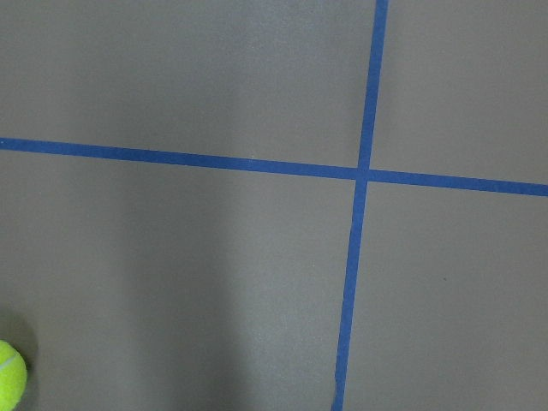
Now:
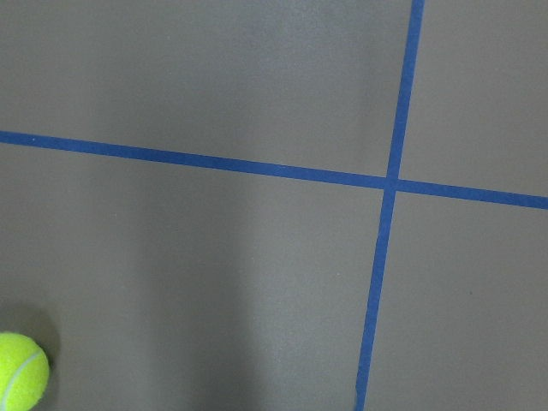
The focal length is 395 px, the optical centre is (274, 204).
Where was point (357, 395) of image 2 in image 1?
[337, 384]
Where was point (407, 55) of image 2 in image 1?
[373, 46]
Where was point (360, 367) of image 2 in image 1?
[338, 357]
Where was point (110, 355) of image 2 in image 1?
[88, 356]
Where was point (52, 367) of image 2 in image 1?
[30, 371]
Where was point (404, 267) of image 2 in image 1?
[378, 256]
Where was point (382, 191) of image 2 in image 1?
[354, 182]
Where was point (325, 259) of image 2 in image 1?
[301, 251]
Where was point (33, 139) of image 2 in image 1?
[2, 141]
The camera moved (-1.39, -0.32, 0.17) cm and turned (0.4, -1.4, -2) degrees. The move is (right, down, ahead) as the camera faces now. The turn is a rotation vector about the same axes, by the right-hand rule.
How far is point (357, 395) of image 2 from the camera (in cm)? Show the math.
Same point in image 1: (337, 384)
Lens distortion: small
With the camera's turn undone = (337, 384) rotated by (-0.4, 1.4, 2) degrees = (341, 390)
Parallax in x = 341 - 357 = -16 px
Pixels from centre = 341 - 274 = 67 px
Depth = (focal length * move right - pixels from centre * move ahead) / parallax = (395 * (-1.39) - 67 * 0.17) / (-16) = (-549.05 - 11.39) / (-16) = -560.44 / (-16) = 35.0 cm
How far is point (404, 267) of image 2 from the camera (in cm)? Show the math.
Same point in image 1: (378, 256)
Lens distortion: small
With the camera's turn undone = (378, 256) rotated by (-0.4, 1.4, 2) degrees = (387, 263)
Parallax in x = 387 - 404 = -17 px
Pixels from centre = 387 - 274 = 113 px
Depth = (focal length * move right - pixels from centre * move ahead) / parallax = (395 * (-1.39) - 113 * 0.17) / (-17) = (-549.05 - 19.21) / (-17) = -568.26 / (-17) = 33.4 cm
